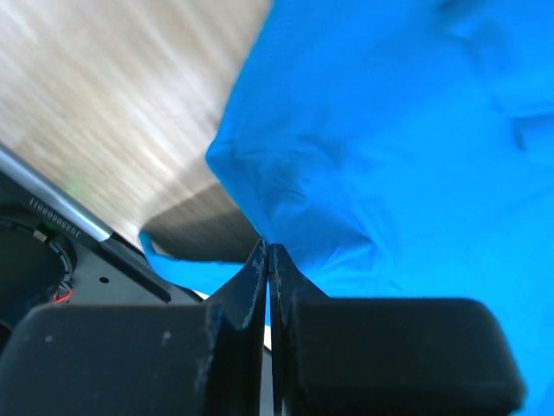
| lens-to-point at (479, 106) distance | 0.171 m |
| the point at (524, 81) → the point at (533, 265) length | 0.161 m |
| distance camera to the point at (340, 132) | 0.178 m |
| the point at (533, 265) camera range | 0.254 m |
| 3D dist the point at (340, 132) to the point at (55, 164) | 0.154 m |
| the point at (55, 164)-the point at (76, 287) closer to camera | the point at (55, 164) |
| range the point at (479, 106) to the point at (219, 48) | 0.132 m |
| depth reading for the point at (219, 48) | 0.150 m |
